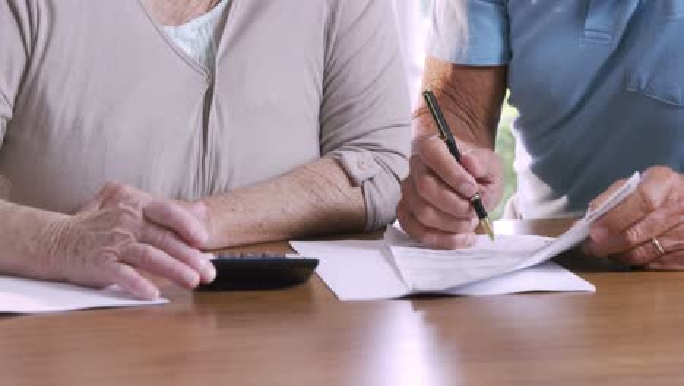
**Checking: how far is the calculator from my camera right now?
(A) 2.4 m (B) 1.4 m**
B

**Checking: how far is the black pen from my camera right now?
(A) 1.6 m (B) 2.7 m**
A

**Checking: how far is point (129, 62) from my camera right now?
(A) 3.0 m (B) 0.9 m (C) 1.7 m**
C

**Checking: how far is point (532, 199) from my camera right now?
(A) 8.2 m (B) 4.0 m (C) 1.9 m (D) 17.0 m**
C

**Checking: how far is point (135, 56) from my camera right now?
(A) 1.7 m (B) 2.7 m**
A

